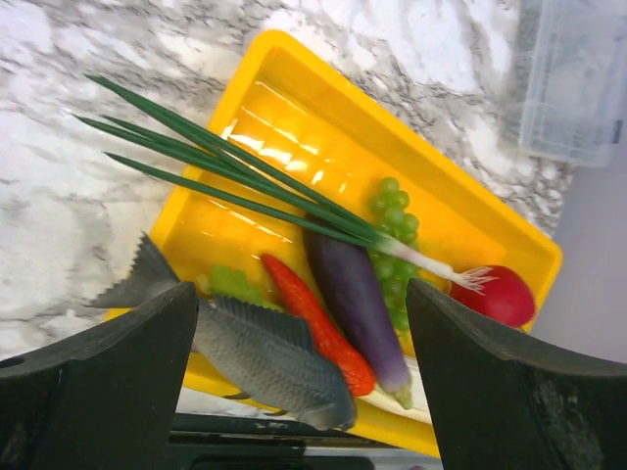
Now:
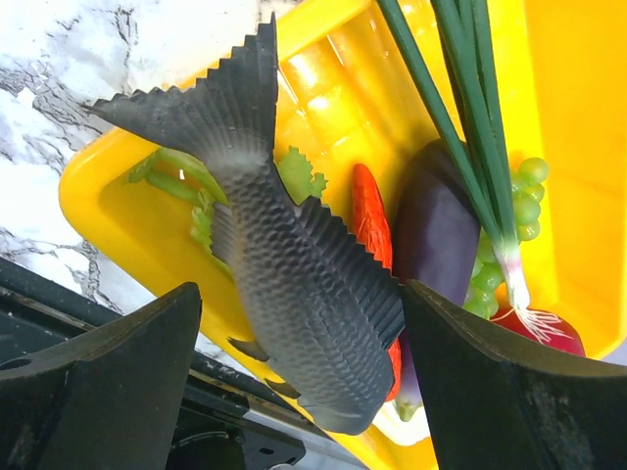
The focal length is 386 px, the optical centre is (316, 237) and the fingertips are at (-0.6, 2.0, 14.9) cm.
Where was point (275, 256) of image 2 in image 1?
[214, 334]
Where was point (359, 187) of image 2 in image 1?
[268, 267]
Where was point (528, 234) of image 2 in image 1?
[411, 226]
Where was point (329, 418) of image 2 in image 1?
[315, 417]
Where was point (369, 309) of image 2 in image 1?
[284, 337]
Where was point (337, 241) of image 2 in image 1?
[240, 309]
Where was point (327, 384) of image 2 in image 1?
[290, 393]
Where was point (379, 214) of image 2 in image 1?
[289, 276]
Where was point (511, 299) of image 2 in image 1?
[435, 273]
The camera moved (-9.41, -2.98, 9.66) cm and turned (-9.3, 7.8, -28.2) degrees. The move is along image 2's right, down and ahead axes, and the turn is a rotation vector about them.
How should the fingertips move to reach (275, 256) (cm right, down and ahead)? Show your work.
Match in image 1: (214, 334)
Lens distortion: small
Corrected for the turn = (214, 334) rotated by (9.3, -7.8, 28.2) degrees = (139, 201)
Shift in x = 139 − 275 = -136 px
Pixels from centre = 139 − 316 = -177 px
Depth = (focal length × move right − pixels from centre × move ahead) / shift = (386 × (-9.41) − (-177) × 9.66) / (-136) = (-3632.26 − (-1709.82)) / (-136) = -1922.44 / (-136) = 14.1 cm
Right of the camera = (x − centre x) × depth / focal length = (275 − 316) × 14.1 / 386 = -1.5 cm
Down from the camera = (y − centre y) × depth / focal length = (256 − 237) × 14.1 / 386 = 0.7 cm
Offset = (right, down, depth) − fingertips = (-1.5, 0.7, 14.1) − (-0.6, 2.0, 14.9) = (-0.9, -1.3, -0.8) cm
Between the fingers? maybe
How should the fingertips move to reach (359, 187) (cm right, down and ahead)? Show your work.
Match in image 1: (268, 267)
Lens distortion: small
Corrected for the turn = (268, 267) rotated by (9.3, -7.8, 28.2) degrees = (222, 166)
Shift in x = 222 − 359 = -137 px
Pixels from centre = 222 − 316 = -94 px
Depth = (focal length × move right − pixels from centre × move ahead) / shift = (386 × (-9.41) − (-94) × 9.66) / (-137) = (-3632.26 − (-908.04)) / (-137) = -2724.22 / (-137) = 19.9 cm
Right of the camera = (x − centre x) × depth / focal length = (359 − 316) × 19.9 / 386 = 2.2 cm
Down from the camera = (y − centre y) × depth / focal length = (187 − 237) × 19.9 / 386 = -2.6 cm
Offset = (right, down, depth) − fingertips = (2.2, -2.6, 19.9) − (-0.6, 2.0, 14.9) = (2.8, -4.6, 5.0) cm
Between the fingers? no
